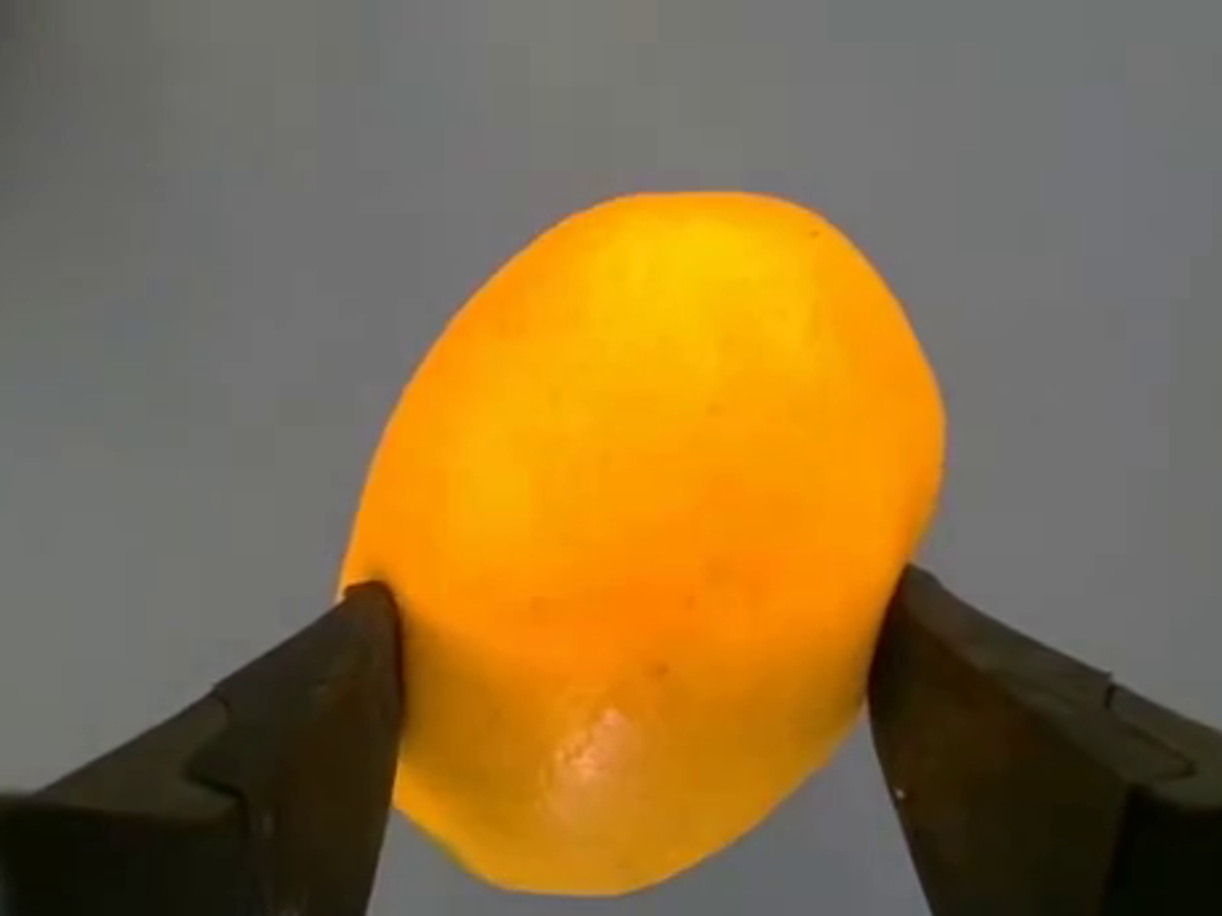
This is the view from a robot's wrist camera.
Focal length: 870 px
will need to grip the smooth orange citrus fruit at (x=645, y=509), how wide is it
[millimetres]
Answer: 61 millimetres
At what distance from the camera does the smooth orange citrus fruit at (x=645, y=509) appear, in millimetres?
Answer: 90 millimetres
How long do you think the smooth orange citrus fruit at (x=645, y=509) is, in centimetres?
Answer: 9 centimetres
